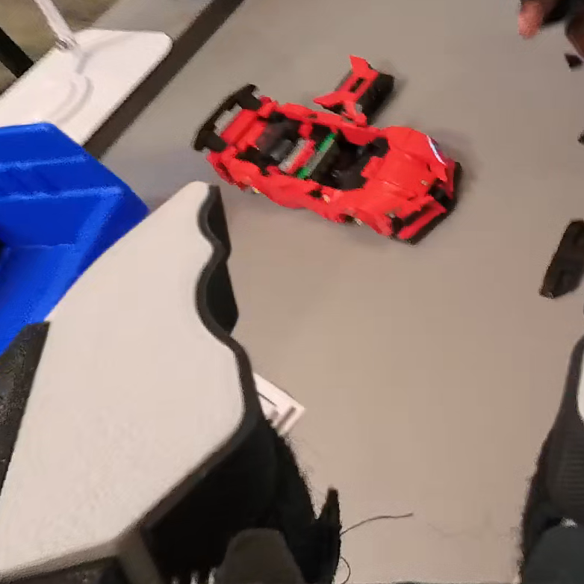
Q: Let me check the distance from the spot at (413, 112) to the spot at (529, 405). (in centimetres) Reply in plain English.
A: The straight-line distance between the spot at (413, 112) and the spot at (529, 405) is 22.5 centimetres.
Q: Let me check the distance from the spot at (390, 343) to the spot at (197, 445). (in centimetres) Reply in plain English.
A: The straight-line distance between the spot at (390, 343) and the spot at (197, 445) is 25.1 centimetres.
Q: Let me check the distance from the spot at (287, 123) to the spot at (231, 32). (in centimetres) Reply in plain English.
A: The straight-line distance between the spot at (287, 123) and the spot at (231, 32) is 21.3 centimetres.
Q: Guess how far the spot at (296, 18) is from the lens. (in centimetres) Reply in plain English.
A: Along the camera's viewing axis, the spot at (296, 18) is 53.2 centimetres out.
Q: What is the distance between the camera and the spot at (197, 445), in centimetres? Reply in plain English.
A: The estimated depth of the spot at (197, 445) from the camera is 7.6 centimetres.
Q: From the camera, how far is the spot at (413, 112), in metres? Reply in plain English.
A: Looking through the camera, the spot at (413, 112) is about 0.401 metres away.
